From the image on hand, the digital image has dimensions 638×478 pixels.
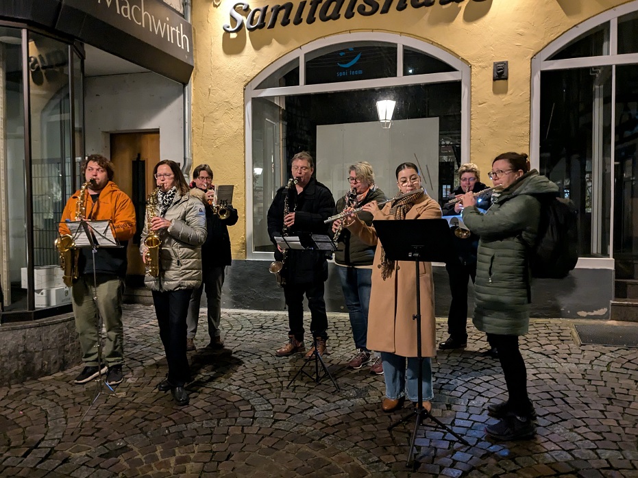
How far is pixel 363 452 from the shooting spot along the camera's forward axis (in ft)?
11.0

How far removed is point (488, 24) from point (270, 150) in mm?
3630

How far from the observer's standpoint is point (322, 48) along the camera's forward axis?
761 centimetres

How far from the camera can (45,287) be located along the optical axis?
5254mm

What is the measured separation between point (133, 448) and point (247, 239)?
15.4 feet

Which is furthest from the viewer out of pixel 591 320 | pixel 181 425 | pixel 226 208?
pixel 591 320

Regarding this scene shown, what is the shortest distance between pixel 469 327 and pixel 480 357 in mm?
1259

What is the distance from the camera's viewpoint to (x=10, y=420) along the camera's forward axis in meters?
3.97

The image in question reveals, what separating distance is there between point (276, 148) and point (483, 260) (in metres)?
5.37

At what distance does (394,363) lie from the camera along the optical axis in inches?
153

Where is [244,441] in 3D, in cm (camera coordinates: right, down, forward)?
(-51, 137, 353)

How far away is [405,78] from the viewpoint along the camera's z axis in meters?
7.30

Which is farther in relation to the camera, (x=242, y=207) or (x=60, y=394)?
(x=242, y=207)

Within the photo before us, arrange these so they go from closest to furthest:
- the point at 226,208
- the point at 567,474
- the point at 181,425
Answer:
the point at 567,474 → the point at 181,425 → the point at 226,208

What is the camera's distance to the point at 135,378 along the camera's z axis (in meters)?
4.80

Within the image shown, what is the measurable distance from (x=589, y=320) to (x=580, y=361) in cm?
169

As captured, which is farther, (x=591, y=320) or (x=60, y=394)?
(x=591, y=320)

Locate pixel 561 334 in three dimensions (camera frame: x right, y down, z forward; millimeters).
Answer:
(2794, 1101, 5988)

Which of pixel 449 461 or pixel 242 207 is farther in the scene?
pixel 242 207

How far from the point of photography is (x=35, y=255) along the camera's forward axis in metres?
5.23

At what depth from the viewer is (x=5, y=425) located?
3873 millimetres

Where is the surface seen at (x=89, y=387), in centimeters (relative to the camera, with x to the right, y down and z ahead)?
(-203, 131, 460)

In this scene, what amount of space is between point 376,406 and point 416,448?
0.71 m
